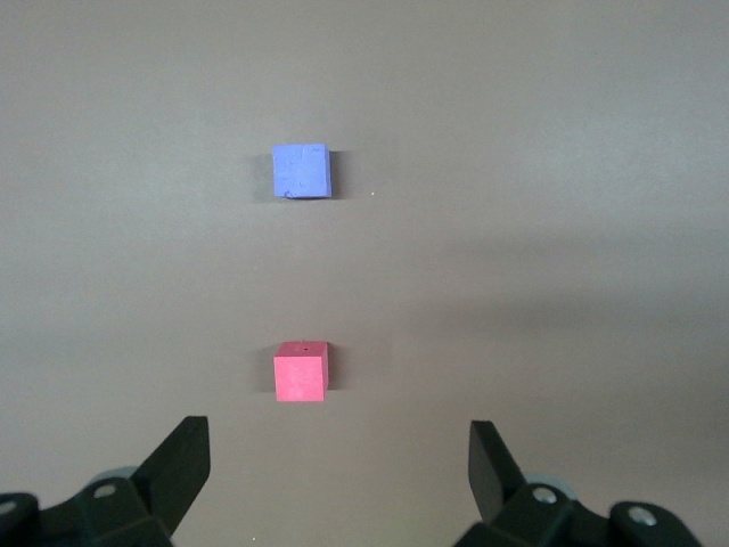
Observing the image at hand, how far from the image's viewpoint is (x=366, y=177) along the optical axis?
0.565 meters

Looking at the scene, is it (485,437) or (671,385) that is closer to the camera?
(485,437)

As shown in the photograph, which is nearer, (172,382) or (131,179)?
(131,179)

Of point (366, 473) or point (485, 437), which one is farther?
point (366, 473)

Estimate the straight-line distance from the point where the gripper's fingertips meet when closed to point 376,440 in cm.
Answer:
48.7

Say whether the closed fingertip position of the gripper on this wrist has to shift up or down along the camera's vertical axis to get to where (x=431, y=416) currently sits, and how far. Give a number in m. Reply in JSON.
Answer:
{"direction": "down", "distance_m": 0.130}

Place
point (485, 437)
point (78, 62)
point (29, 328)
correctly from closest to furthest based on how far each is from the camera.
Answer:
point (485, 437) < point (78, 62) < point (29, 328)

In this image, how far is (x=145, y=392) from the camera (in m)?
0.614

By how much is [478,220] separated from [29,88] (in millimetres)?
593

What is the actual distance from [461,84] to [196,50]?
33.1cm

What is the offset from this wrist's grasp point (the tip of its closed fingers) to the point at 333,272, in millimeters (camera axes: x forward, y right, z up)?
(420, -36, 69)

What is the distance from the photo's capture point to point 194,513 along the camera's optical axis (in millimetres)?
644

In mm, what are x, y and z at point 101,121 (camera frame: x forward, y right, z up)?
(557, -339, 200)

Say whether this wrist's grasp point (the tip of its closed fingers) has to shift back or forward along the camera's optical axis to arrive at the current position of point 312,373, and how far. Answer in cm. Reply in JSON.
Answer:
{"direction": "forward", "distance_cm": 38.2}

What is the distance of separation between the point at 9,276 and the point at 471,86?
0.655 meters

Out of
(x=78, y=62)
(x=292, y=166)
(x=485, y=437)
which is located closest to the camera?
(x=485, y=437)

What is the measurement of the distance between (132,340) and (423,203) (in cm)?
43.5

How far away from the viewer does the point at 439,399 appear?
0.611 metres

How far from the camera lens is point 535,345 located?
597 millimetres

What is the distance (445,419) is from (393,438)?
78 millimetres

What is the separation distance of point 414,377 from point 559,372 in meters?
0.200

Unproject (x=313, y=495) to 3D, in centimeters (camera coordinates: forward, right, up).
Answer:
(63.7, -7.9, -31.4)

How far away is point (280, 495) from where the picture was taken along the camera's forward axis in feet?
2.091

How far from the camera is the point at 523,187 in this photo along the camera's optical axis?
0.564 m

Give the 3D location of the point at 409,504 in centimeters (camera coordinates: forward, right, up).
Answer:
(63.7, 6.0, -32.7)

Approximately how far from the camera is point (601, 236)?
0.573 metres

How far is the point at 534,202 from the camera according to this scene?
22.33 inches
